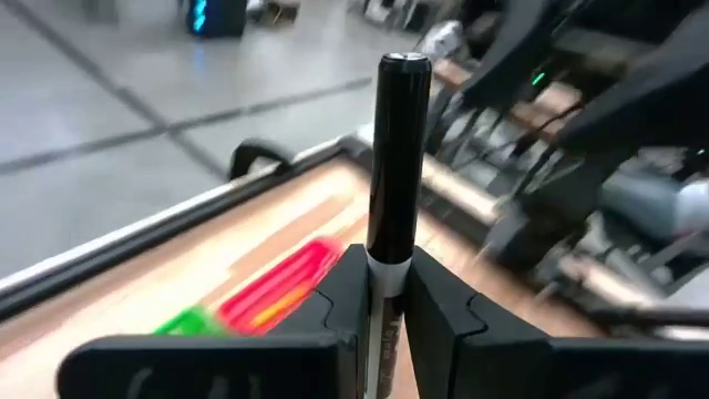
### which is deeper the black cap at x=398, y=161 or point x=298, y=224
Point x=298, y=224.

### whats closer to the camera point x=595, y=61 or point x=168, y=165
Point x=595, y=61.

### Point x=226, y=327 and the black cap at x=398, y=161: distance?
Approx. 0.294 m.

